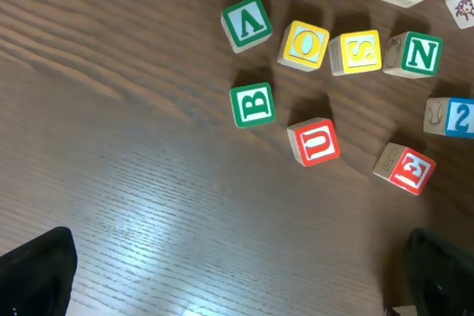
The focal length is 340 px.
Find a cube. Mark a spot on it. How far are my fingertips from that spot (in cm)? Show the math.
Where the fingertips would meet: pixel (233, 248), depth ≈ 9.5 cm
Cube: pixel (245, 20), depth ≈ 25.2 cm
Ahead = object depth - fingertip depth = 25.2 - 9.5 = 15.7 cm
Right of the fingertips ≈ 0.7 cm
Down from the fingertips ≈ -11.2 cm
Total distance = √(ahead² + right² + down²) = √(15.7² + 0.7² + (-11.2)²) = 19.3 cm
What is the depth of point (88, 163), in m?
0.285
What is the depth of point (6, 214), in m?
0.284
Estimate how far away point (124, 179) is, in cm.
28.7
